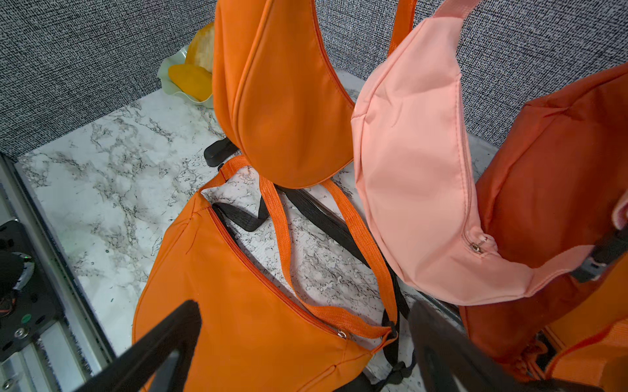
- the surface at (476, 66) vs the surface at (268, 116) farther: surface at (476, 66)
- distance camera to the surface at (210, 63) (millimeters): 524
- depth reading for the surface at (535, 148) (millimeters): 221
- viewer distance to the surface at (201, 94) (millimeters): 490
